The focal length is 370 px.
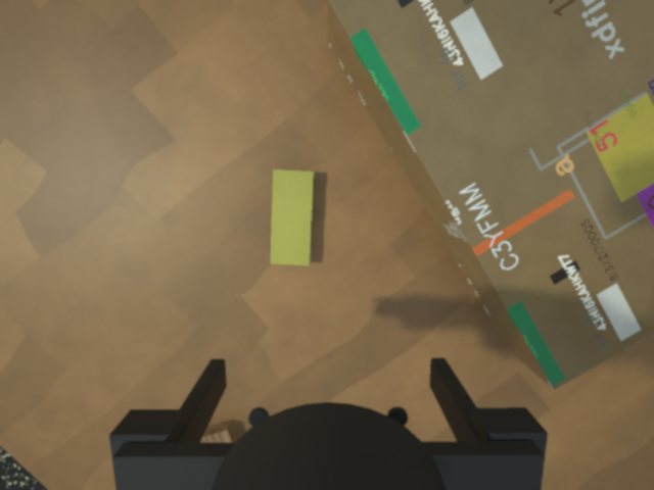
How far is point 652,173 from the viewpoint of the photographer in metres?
0.199

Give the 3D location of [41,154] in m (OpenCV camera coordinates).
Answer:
(-0.190, -0.060, 0.245)

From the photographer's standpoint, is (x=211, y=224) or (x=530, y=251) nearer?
(x=530, y=251)

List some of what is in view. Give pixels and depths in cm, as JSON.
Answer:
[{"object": "block", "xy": [291, 216], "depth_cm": 24.1}]

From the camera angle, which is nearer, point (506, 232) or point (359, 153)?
point (506, 232)

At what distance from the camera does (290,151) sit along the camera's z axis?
24.7cm

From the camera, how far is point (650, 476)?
28.9cm

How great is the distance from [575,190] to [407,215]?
97 mm

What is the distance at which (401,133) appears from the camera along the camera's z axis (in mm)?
201

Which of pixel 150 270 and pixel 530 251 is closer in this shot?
pixel 530 251

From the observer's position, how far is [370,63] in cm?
18.8

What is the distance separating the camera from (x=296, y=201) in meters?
0.239

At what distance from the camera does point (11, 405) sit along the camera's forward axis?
272 millimetres

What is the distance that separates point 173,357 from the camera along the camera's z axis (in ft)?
0.880

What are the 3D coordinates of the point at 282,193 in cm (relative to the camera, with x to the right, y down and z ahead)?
(-2.9, -3.3, 23.8)

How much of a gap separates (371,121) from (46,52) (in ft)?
0.701

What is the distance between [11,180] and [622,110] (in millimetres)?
373

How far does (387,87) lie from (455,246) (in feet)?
0.355
